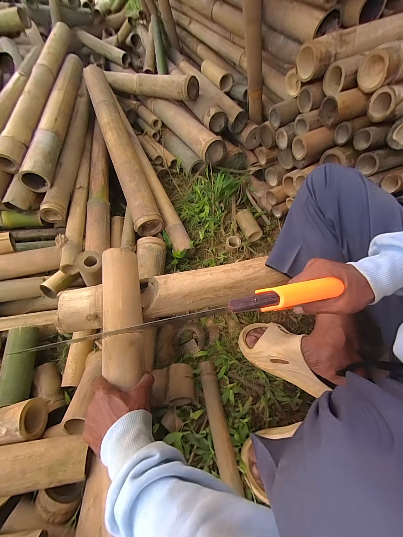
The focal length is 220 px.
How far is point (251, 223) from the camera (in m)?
0.712
